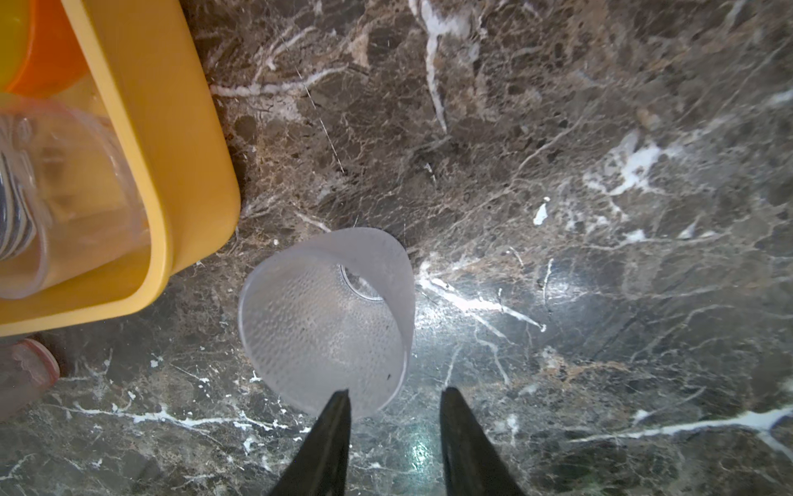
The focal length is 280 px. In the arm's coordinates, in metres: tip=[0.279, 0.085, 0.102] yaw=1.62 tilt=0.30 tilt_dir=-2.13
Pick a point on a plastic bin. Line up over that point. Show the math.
Plastic bin: pixel (133, 35)
Where the gripper would land: (427, 285)
Gap right in the image ≈ -0.120 m
Gap up in the image ≈ 0.120 m
Image right, in the arm's axes = (cos(yaw), sin(yaw)) = (cos(1.62), sin(1.62)) = (-0.049, 0.999)
Image up, in the arm's axes = (-sin(yaw), cos(yaw)) = (-0.999, -0.049)
Move = gap right * image right + gap up * image up = -0.120 * (-0.049, 0.999) + 0.120 * (-0.999, -0.049) = (-0.114, -0.126) m
New position = tip + move = (0.279, 0.085) + (-0.114, -0.126) = (0.165, -0.041) m
Length of the move = sqrt((-0.114)^2 + (-0.126)^2) = 0.170 m
Lined up before moving (within 0.02 m)? 0.170 >= 0.02, so no
